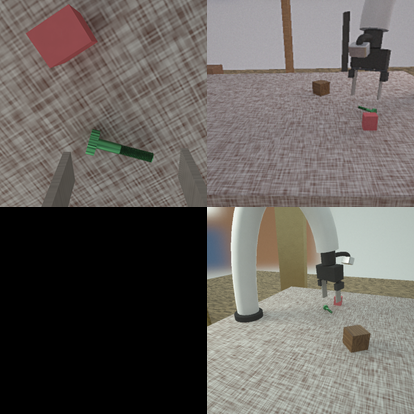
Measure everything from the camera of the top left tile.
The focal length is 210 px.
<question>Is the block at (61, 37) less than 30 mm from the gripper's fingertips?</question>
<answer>No</answer>
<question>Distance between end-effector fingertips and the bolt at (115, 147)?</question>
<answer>3.5 cm</answer>
